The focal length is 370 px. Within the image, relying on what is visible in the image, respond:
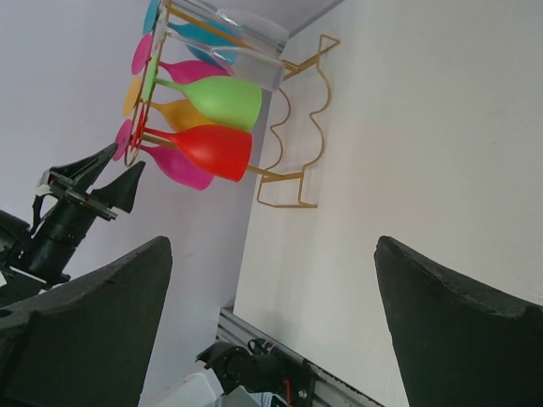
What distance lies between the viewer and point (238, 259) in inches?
38.67

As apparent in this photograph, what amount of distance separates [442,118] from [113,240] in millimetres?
708

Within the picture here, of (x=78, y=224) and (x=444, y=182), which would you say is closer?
(x=444, y=182)

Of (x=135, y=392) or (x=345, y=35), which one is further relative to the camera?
(x=345, y=35)

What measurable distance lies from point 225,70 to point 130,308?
26.49 inches

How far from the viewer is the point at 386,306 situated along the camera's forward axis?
0.441ft

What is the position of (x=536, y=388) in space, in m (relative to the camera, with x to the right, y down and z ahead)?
(0.044, 0.031, 0.060)

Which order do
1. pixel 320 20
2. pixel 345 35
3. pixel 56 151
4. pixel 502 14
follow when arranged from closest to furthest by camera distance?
pixel 502 14, pixel 345 35, pixel 56 151, pixel 320 20

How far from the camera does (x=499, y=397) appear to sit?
6.9cm

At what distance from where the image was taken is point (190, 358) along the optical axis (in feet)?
3.01

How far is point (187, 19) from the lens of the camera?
64.1 cm

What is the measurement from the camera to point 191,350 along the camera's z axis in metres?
0.92

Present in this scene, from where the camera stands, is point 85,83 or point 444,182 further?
point 85,83

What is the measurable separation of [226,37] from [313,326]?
0.55 metres

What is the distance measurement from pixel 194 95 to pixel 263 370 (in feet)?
1.54

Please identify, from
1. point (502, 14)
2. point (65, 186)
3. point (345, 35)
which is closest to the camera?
point (502, 14)

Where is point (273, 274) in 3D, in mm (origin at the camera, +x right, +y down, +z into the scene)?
(4, 150, 778)

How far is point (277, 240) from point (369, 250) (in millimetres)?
273

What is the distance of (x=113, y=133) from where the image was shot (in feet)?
2.70

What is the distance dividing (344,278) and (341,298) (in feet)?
0.11

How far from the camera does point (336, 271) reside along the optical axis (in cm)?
61.0

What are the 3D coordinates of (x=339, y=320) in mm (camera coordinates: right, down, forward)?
(108, 186, 583)

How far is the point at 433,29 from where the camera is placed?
53.2 centimetres
